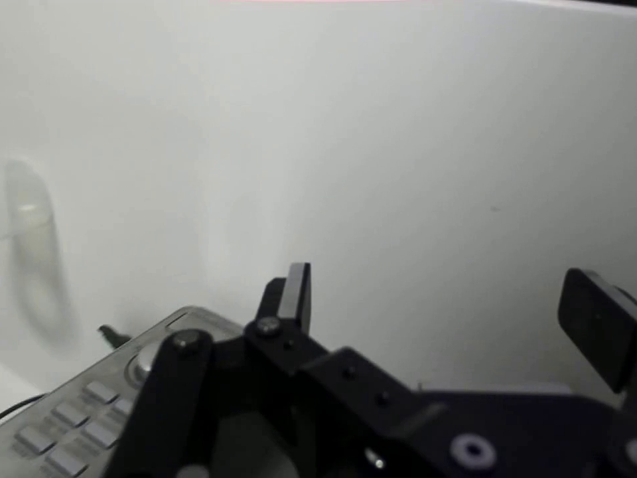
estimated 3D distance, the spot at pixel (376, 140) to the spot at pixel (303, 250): 10cm
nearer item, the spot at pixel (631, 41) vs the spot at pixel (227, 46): the spot at pixel (631, 41)
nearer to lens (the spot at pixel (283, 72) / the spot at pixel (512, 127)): the spot at pixel (512, 127)
